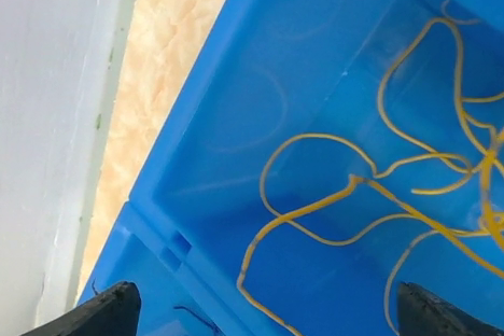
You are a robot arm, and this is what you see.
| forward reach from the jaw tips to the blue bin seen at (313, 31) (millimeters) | 119 |
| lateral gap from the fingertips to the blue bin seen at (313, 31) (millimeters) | right: 21 |
